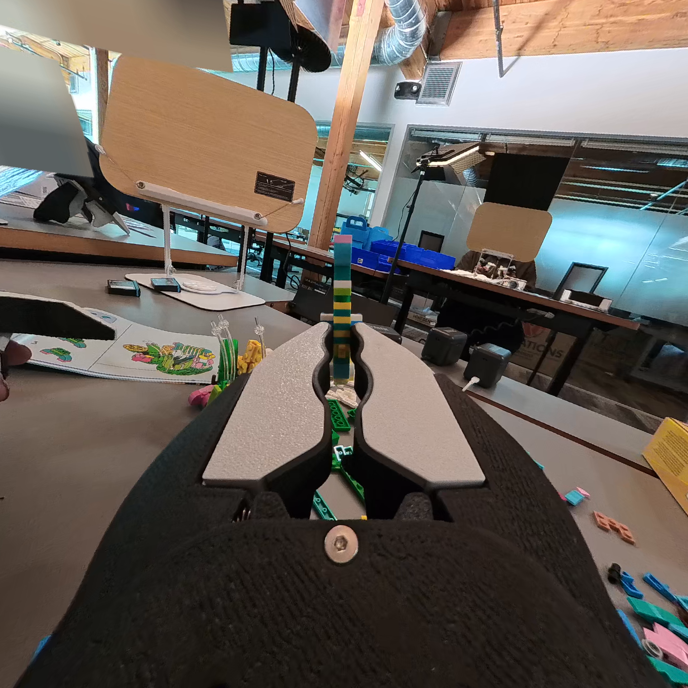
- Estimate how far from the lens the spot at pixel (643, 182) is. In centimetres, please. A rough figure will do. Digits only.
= 276
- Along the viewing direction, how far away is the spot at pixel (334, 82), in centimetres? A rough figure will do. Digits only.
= 384
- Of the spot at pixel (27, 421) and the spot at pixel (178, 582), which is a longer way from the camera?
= spot at pixel (27, 421)
